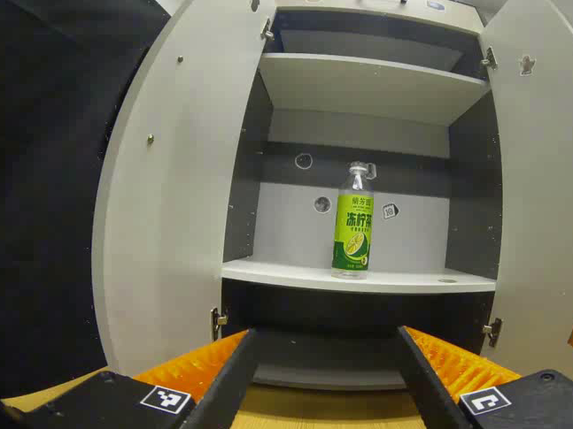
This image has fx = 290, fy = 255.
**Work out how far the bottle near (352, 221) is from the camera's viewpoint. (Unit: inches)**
17.3 inches.

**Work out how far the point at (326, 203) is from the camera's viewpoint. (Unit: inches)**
27.1 inches.

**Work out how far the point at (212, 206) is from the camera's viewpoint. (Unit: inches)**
15.3 inches.

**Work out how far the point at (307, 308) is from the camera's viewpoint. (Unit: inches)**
26.0 inches.

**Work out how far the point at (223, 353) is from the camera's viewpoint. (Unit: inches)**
5.0 inches.

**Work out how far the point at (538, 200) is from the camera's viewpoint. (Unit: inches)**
11.1 inches.

